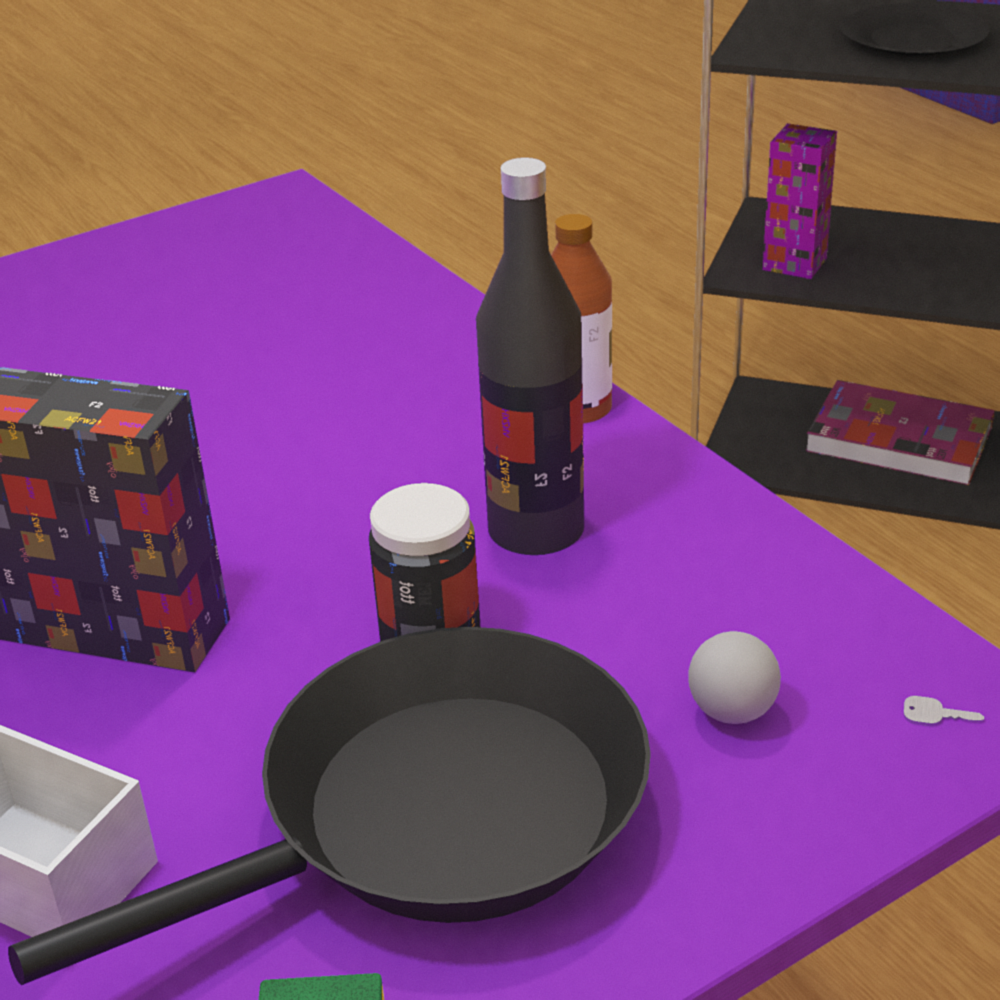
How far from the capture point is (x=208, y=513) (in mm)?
1121

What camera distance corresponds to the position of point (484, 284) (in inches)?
115.23

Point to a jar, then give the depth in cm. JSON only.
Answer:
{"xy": [423, 561], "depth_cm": 107.1}

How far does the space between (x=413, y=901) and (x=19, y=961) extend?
8.35 inches

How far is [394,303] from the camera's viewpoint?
1567 mm

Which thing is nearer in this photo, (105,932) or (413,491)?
(105,932)

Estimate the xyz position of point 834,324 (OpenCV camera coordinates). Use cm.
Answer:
(57.3, -30.1, 275.5)

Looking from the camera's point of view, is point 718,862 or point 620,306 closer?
point 718,862

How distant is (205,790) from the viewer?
1041mm

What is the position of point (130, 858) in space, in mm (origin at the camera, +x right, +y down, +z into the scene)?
(-222, 215, 965)

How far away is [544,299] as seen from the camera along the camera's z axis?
1117 millimetres

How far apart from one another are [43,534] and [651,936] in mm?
489

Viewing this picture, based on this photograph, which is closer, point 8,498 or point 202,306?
point 8,498

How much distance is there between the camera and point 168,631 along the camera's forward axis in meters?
1.117

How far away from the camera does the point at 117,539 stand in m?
1.079

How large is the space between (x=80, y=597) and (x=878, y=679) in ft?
1.820

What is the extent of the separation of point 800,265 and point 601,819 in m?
1.355

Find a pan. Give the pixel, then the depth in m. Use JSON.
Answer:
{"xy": [419, 788], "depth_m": 1.028}

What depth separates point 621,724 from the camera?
1.028 meters
